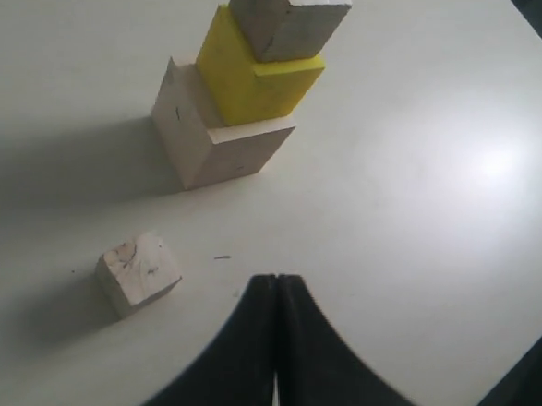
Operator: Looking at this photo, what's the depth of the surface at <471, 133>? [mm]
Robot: Approx. 598 mm
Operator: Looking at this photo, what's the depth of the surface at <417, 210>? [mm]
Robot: Approx. 493 mm
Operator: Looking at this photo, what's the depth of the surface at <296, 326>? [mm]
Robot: Approx. 90 mm
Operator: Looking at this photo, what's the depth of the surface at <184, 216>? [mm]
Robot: Approx. 376 mm
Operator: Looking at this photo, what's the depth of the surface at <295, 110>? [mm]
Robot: Approx. 483 mm
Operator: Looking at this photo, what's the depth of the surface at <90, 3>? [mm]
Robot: Approx. 433 mm
